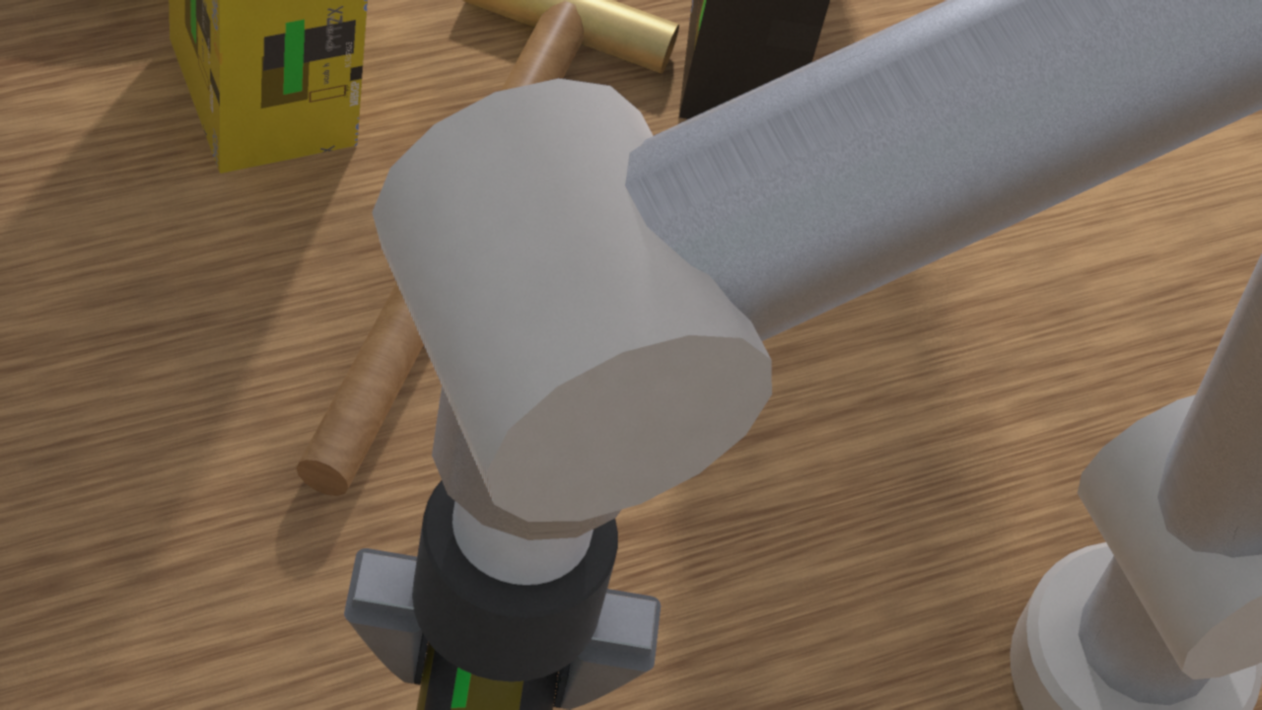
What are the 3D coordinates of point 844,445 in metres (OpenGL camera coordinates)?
(0.099, -0.042, -1.114)

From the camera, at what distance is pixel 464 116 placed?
0.619 m

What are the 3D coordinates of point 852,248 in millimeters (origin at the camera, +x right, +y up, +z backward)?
(56, 27, -610)

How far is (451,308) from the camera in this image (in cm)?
60.6

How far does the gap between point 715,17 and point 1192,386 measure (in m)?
0.293

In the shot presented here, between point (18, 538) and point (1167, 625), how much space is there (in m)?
0.482

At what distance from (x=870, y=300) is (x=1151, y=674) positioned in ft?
0.830

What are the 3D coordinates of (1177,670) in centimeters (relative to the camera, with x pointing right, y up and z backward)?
(22.6, -13.0, -99.1)

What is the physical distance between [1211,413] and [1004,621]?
22.5cm

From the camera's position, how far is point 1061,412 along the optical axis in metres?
1.142

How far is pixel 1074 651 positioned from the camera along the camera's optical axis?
102.5 centimetres

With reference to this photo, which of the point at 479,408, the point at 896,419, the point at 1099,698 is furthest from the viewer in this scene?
the point at 896,419

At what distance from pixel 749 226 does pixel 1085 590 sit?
49.0 cm

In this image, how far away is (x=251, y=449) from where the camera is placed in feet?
3.503

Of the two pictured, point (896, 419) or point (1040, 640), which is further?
point (896, 419)

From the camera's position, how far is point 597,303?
23.05 inches

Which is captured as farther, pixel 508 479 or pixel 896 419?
pixel 896 419

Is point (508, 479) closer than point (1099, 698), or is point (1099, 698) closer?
point (508, 479)

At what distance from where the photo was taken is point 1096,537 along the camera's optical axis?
1.103 m

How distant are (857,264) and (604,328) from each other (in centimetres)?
7.5

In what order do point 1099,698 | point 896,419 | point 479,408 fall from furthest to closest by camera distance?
point 896,419 > point 1099,698 > point 479,408

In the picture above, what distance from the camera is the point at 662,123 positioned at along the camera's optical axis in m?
1.213

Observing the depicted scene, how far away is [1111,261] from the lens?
1.201 metres
